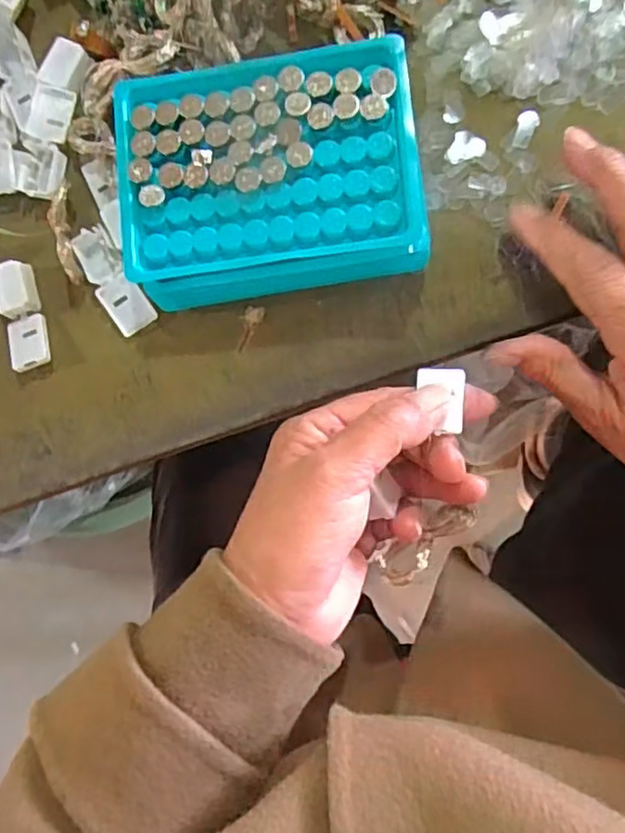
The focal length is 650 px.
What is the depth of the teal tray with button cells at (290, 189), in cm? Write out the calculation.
Opposite edges: (118, 203), (419, 152)
Real span ≈ 14.0 cm
Span in pixels = √((419 - 118)² + (203 - 152)²) = 305 px
Distance from the camera = focal length · real span / span in pixels = 650 · 14.0 / 305 = 29.8 cm
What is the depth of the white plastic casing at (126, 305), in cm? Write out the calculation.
Opposite edges: (108, 280), (143, 329)
Real span ≈ 2.9 cm
Span in pixels = √((143 - 108)² + (329 - 280)²) = 60 px
Distance from the camera = focal length · real span / span in pixels = 650 · 2.9 / 60 = 31.4 cm
